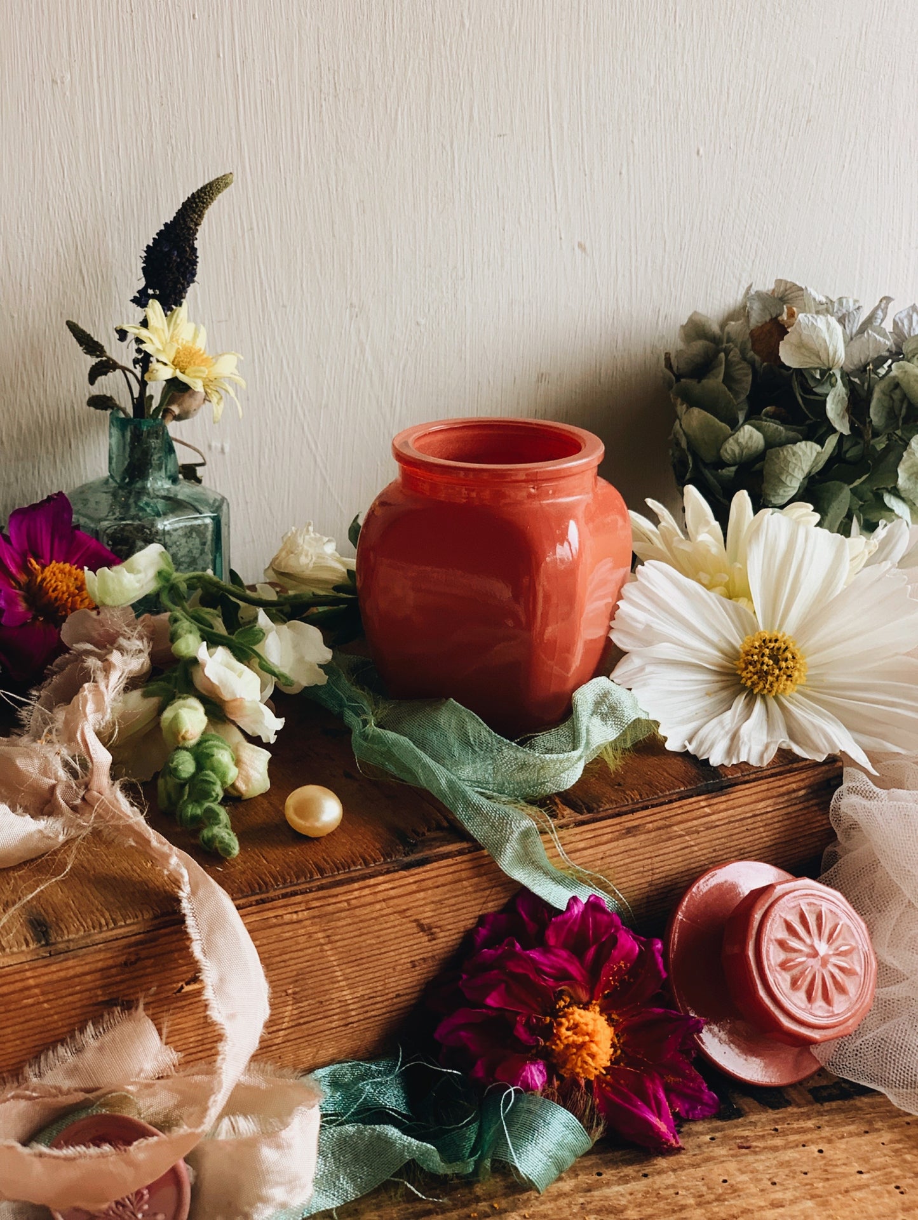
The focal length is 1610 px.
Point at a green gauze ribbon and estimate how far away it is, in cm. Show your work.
Location: (486, 764)
Edges: (305, 691), (621, 903)
Apparent size = √((621 − 305)² + (903 − 691)²) = 381 px
Real size ≈ 12.4 cm
Distance = focal length × real size ÷ apparent size = 1610 × 12.4 ÷ 381 = 52.4 cm
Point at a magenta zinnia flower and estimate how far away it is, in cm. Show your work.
Location: (576, 1018)
Edges: (474, 942), (713, 1112)
Apparent size = √((713 − 474)² + (1112 − 942)²) = 293 px
Real size ≈ 9.2 cm
Distance = focal length × real size ÷ apparent size = 1610 × 9.2 ÷ 293 = 50.6 cm
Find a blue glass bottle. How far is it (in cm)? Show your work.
Location: (153, 502)
Edges: (108, 460), (229, 571)
Apparent size = √((229 − 108)² + (571 − 460)²) = 164 px
Real size ≈ 6.0 cm
Distance = focal length × real size ÷ apparent size = 1610 × 6.0 ÷ 164 = 58.9 cm
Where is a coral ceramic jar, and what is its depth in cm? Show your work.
Location: (493, 566)
Edges: (479, 712), (508, 420)
Apparent size = √((508 − 479)² + (712 − 420)²) = 293 px
Real size ≈ 9.8 cm
Distance = focal length × real size ÷ apparent size = 1610 × 9.8 ÷ 293 = 53.8 cm
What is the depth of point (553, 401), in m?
0.72
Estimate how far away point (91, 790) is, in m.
0.49
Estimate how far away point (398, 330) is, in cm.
66.9
